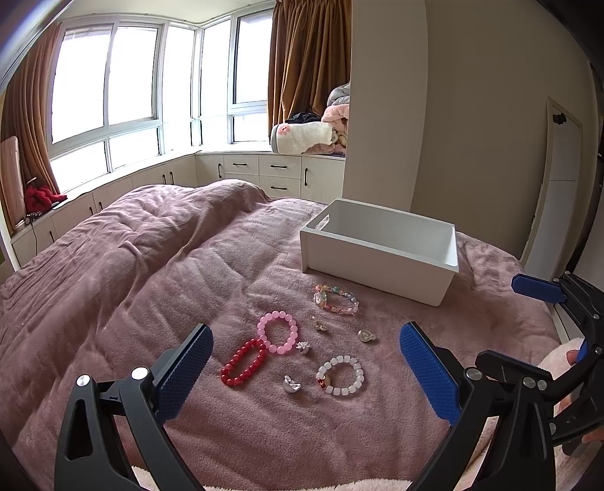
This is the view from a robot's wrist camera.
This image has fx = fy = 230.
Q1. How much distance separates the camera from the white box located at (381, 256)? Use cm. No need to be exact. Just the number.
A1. 38

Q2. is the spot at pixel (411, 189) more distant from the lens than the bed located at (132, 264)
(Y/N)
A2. Y

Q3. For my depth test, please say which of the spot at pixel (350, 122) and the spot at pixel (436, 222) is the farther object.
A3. spot at pixel (350, 122)

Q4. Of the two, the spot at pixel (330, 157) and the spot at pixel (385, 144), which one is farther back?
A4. spot at pixel (330, 157)

